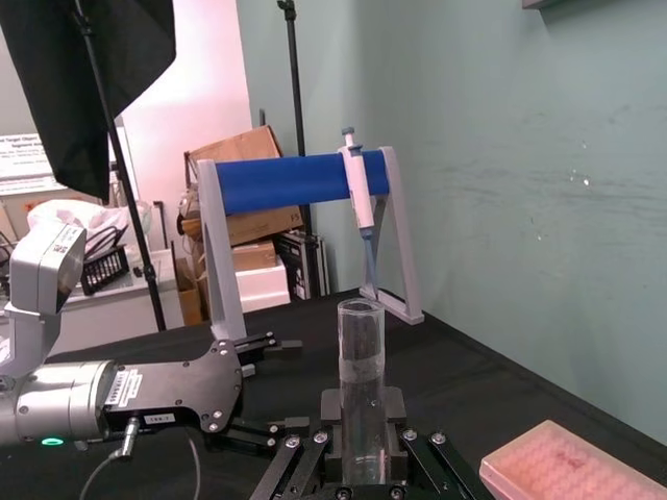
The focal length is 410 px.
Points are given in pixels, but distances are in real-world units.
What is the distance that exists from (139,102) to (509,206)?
7.459 feet

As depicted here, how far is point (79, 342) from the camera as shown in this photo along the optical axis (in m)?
1.099

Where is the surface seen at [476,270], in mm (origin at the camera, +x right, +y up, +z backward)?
(329, -32, -971)

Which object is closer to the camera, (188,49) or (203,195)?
(203,195)

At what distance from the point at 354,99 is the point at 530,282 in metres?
0.829

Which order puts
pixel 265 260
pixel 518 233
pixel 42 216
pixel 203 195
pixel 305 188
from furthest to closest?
1. pixel 265 260
2. pixel 42 216
3. pixel 518 233
4. pixel 305 188
5. pixel 203 195

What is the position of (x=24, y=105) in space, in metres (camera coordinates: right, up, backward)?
(-1.689, 0.815, -2.194)

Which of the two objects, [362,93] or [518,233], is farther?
[362,93]

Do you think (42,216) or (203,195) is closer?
(203,195)

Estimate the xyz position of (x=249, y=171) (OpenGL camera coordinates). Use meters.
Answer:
(-0.118, 0.114, -0.550)

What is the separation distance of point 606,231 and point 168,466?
71.1 cm

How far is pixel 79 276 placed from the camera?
0.265 metres

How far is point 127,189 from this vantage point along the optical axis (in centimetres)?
100.3

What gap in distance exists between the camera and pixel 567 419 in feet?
1.371

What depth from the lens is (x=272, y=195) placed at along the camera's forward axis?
0.560 meters

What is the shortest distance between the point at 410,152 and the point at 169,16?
727 millimetres

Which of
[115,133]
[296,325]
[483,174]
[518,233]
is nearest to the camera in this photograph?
[296,325]

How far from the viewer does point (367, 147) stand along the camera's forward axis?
1.320 m

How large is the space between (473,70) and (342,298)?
1.823ft

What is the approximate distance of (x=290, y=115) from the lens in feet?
6.335

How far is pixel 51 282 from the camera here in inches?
8.65

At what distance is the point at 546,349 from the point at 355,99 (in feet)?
3.063

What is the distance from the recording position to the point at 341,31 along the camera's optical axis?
1331 millimetres
